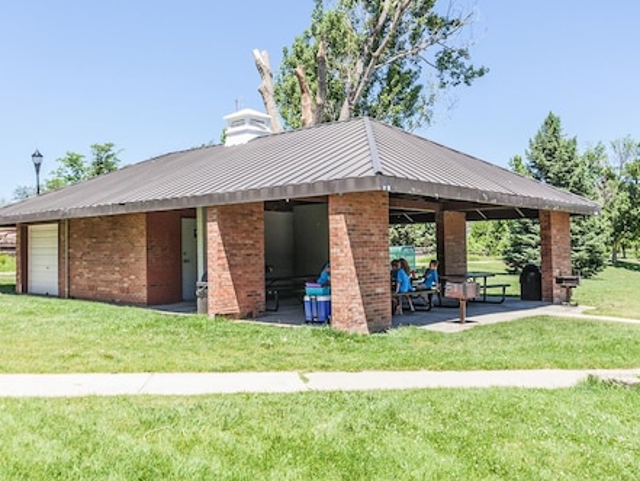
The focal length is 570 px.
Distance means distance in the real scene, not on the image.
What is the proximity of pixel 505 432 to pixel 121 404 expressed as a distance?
11.8 ft

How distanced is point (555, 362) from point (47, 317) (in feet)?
33.3

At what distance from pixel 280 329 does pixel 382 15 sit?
21.4 m

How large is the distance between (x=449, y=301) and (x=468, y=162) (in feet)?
12.5

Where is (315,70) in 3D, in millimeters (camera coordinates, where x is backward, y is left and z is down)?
(-32851, 247, -9948)

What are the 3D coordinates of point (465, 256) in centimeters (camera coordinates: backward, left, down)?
(-1806, -463, 50)

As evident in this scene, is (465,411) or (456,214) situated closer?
(465,411)

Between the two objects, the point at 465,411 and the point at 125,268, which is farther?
the point at 125,268

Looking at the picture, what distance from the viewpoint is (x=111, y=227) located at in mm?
15426

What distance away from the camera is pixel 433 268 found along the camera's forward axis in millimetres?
13864

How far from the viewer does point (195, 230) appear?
15760mm

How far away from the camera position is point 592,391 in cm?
612

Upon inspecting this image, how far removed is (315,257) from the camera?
56.7ft

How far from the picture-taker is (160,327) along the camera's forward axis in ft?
34.6

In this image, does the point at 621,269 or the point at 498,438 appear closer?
the point at 498,438

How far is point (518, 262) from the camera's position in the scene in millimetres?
26820

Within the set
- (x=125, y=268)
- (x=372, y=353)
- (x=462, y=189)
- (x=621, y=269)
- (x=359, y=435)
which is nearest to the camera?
(x=359, y=435)

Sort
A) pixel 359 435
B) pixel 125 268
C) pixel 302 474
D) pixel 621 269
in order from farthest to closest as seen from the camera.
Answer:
pixel 621 269, pixel 125 268, pixel 359 435, pixel 302 474

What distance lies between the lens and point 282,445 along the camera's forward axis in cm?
450

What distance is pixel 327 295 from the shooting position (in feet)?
36.8

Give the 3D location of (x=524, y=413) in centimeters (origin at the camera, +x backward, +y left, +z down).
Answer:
(-527, -188, 159)

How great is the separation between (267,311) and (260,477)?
9.52 m

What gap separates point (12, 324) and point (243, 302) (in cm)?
450
